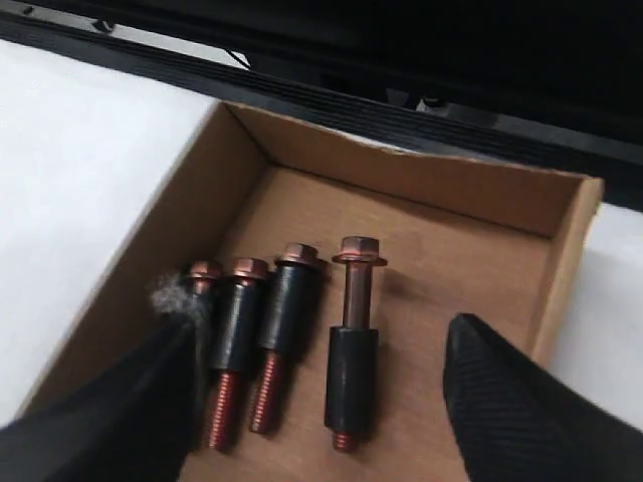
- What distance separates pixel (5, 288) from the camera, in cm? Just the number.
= 25.0
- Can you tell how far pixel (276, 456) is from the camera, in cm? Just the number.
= 18.1
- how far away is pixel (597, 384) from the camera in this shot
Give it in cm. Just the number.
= 16.9
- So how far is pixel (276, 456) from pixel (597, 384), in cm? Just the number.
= 11.5
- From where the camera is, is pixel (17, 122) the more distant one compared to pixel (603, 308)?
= Yes
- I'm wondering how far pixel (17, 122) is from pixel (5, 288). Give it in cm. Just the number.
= 11.4
